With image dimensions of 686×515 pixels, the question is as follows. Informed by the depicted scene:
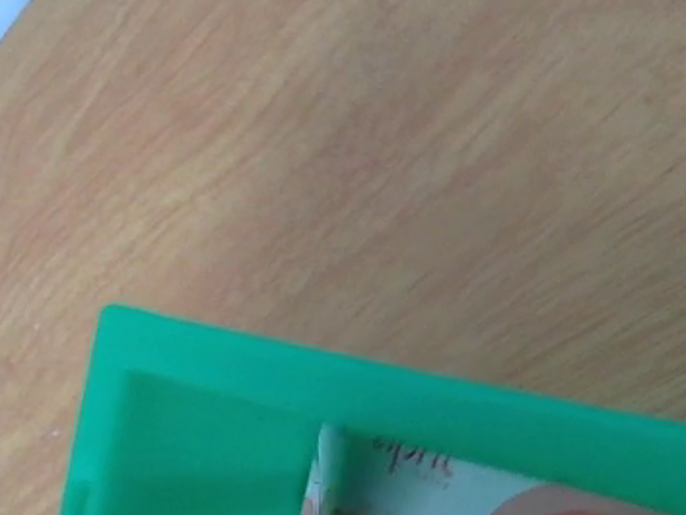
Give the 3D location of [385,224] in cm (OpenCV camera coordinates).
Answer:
(1.1, -0.8, 20.0)

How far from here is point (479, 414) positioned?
0.318 ft

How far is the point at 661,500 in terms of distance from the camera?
8.4 centimetres

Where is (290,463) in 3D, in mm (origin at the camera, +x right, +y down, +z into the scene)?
(-12, 46, 168)

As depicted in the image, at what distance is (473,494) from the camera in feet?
0.50

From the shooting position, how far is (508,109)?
189mm

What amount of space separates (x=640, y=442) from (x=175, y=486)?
8.8 cm

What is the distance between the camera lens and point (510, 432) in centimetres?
9.4

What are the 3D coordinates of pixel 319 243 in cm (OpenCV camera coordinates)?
(-0.7, -0.3, 20.9)

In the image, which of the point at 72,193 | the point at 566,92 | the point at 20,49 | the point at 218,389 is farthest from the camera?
the point at 20,49

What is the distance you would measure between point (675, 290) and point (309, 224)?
0.310ft

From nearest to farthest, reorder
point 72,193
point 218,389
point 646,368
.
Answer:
point 218,389 < point 646,368 < point 72,193

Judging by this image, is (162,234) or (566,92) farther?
(162,234)

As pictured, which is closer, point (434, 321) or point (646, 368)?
point (646, 368)

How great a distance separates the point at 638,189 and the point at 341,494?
93 mm

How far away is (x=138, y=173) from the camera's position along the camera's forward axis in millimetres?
251

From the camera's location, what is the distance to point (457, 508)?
153 millimetres

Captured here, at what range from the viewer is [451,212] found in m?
0.19

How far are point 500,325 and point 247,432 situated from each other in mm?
64

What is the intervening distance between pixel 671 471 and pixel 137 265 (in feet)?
0.62

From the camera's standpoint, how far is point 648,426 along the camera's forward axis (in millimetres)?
87

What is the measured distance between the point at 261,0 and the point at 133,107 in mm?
57

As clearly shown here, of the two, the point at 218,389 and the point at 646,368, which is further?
the point at 646,368
